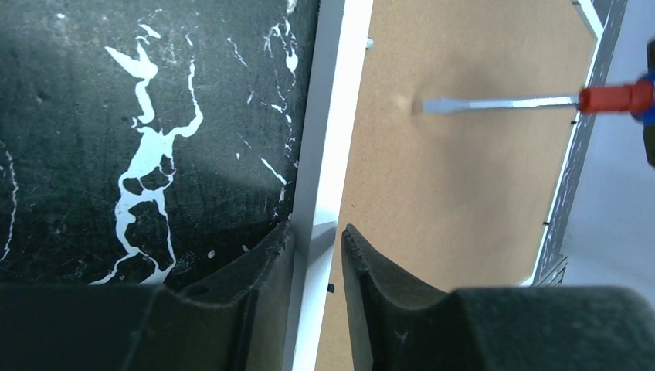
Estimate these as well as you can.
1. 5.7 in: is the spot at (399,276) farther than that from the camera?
no
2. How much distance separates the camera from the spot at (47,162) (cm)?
about 8.8 cm
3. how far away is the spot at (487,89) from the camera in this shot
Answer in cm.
about 24.1 cm
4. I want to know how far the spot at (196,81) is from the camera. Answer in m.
about 0.109 m
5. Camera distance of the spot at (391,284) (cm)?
about 7.9 cm
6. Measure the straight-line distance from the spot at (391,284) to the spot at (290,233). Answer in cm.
about 5.8 cm
